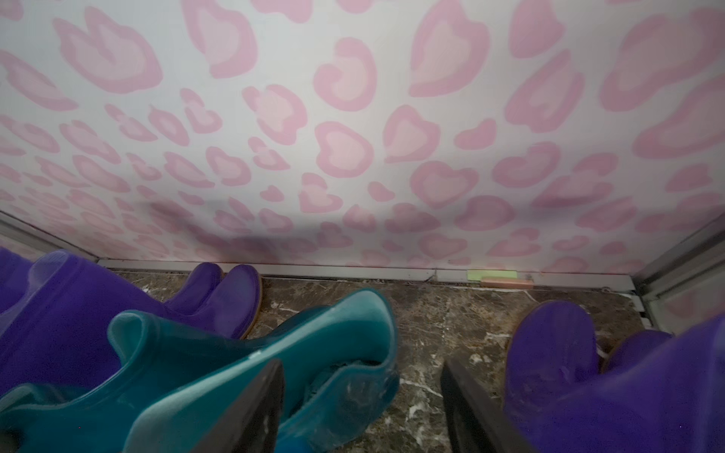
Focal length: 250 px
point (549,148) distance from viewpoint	24.2 centimetres
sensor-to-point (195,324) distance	39.8 centimetres
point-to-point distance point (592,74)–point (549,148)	6.5 centimetres
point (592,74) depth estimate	18.9 centimetres
